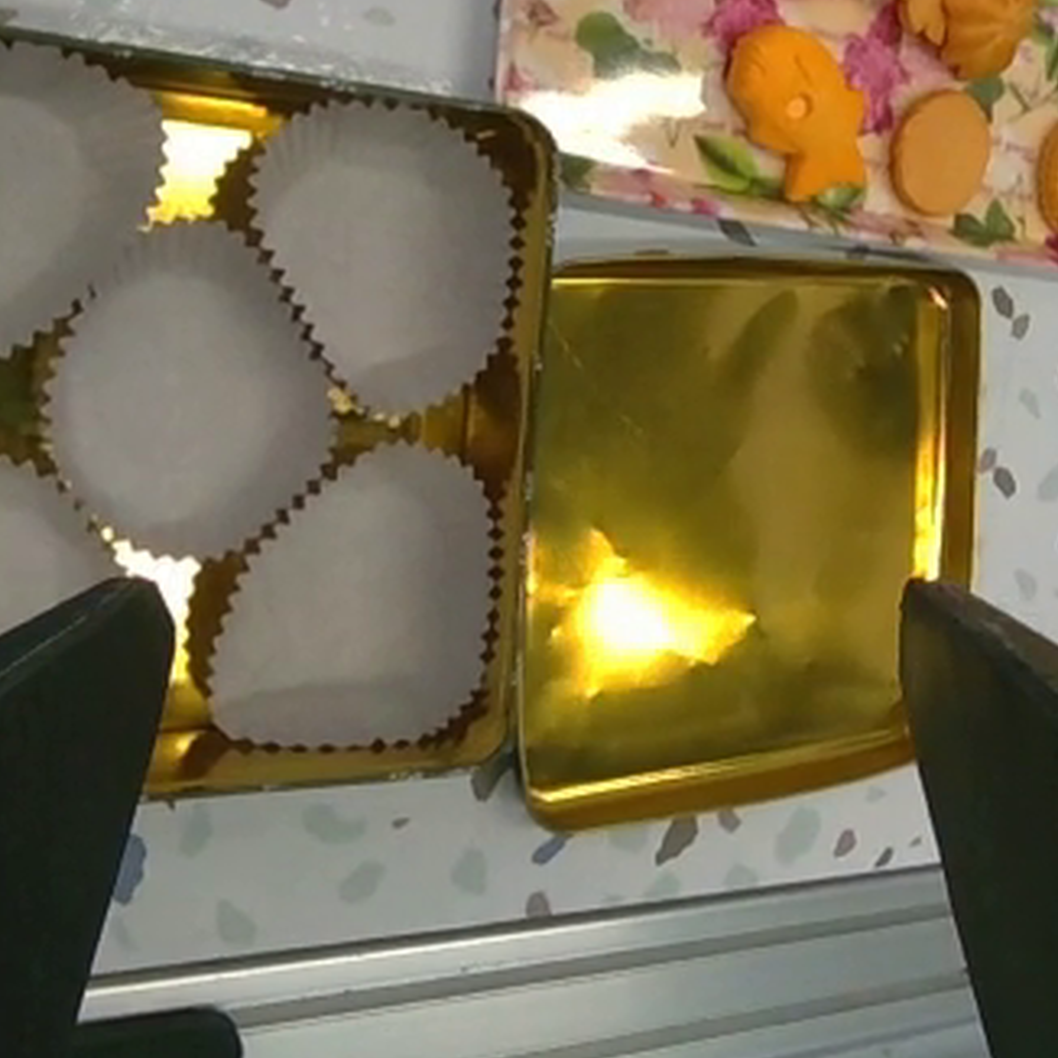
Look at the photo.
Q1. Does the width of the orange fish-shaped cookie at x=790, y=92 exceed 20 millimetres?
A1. Yes

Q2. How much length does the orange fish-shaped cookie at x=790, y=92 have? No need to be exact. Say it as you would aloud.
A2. Sixty millimetres

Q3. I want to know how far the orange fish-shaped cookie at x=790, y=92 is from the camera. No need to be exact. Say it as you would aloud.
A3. Three hundred ninety millimetres

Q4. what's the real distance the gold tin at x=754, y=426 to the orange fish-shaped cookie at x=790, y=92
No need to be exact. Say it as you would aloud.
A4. One hundred seven millimetres

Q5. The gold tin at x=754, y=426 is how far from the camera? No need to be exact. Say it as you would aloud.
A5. Four hundred seventeen millimetres

